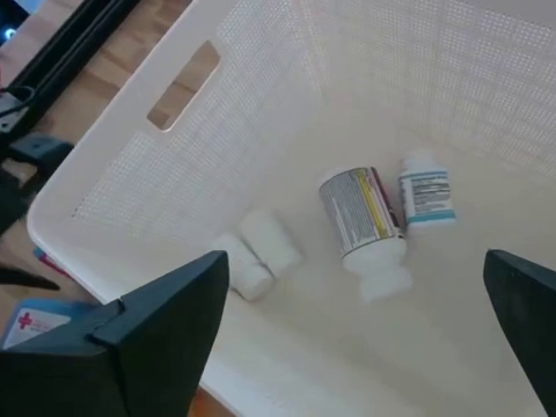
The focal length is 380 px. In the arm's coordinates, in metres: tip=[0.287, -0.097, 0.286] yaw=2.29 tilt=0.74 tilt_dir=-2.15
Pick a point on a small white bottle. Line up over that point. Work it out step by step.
Small white bottle: at (424, 178)
Where the gripper would land: (414, 325)
Error right in the picture ≈ 0.021 m
Error up in the picture ≈ 0.142 m
Picture right, in the arm's axes = (cos(yaw), sin(yaw)) = (cos(2.29), sin(2.29)) = (-0.659, 0.752)
Picture up, in the arm's axes = (-sin(yaw), cos(yaw)) = (-0.752, -0.659)
Move = error right × picture right + error up × picture up = 0.021 × (-0.659, 0.752) + 0.142 × (-0.752, -0.659) = (-0.121, -0.078) m
Goal = tip + move = (0.287, -0.097) + (-0.121, -0.078) = (0.166, -0.175) m
Length of the move = √((-0.121)² + (-0.078)²) = 0.144 m
Lined up before the move (within 0.02 m)? 0.144 ≥ 0.02, so no
